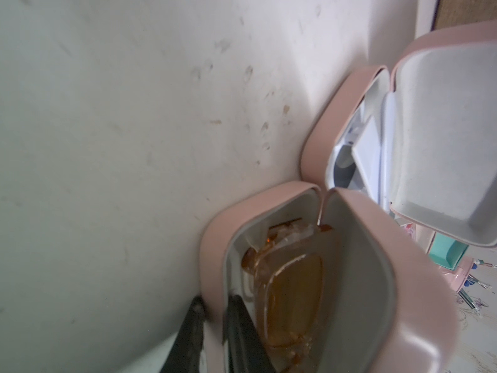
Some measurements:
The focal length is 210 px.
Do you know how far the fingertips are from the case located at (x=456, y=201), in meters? 0.178m
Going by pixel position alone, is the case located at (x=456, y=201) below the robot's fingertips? no
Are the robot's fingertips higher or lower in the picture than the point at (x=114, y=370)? higher
